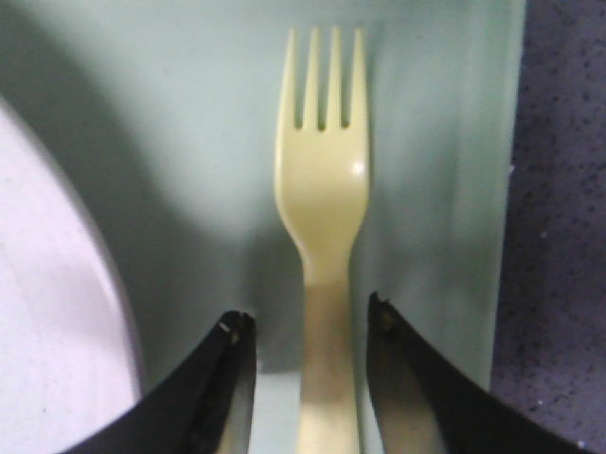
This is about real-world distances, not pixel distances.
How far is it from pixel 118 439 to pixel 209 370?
0.021m

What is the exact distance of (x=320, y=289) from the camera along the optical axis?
0.408ft

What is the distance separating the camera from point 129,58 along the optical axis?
11.8cm

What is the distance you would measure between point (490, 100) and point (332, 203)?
4.6 cm

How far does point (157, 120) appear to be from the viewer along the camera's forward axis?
0.398 ft

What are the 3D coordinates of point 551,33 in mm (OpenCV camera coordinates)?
(64, -46, 119)

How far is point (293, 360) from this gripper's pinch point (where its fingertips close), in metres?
0.019

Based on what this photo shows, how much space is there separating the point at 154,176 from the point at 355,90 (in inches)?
2.24

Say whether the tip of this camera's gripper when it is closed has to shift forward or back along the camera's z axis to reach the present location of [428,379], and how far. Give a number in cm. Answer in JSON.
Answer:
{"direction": "back", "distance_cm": 3.7}

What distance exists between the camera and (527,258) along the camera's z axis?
0.131m

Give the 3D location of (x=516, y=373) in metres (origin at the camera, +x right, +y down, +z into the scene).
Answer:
(0.063, 0.046, 0.137)

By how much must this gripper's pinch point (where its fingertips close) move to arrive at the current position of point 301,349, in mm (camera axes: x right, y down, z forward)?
(-3, 6, 14)

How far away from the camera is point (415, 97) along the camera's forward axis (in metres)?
0.120

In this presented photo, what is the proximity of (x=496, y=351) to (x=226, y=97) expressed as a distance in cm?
10.4

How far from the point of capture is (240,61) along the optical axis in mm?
118

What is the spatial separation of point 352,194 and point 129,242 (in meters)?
0.062

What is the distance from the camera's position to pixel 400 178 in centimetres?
12.4

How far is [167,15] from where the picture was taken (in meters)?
0.116

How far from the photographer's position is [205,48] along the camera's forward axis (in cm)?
11.8

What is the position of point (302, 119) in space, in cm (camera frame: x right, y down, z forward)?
(0.1, -2.5, 11.9)

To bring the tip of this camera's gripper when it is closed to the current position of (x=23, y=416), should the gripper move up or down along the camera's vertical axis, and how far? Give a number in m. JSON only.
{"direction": "down", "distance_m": 0.026}

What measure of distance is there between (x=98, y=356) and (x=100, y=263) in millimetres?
27
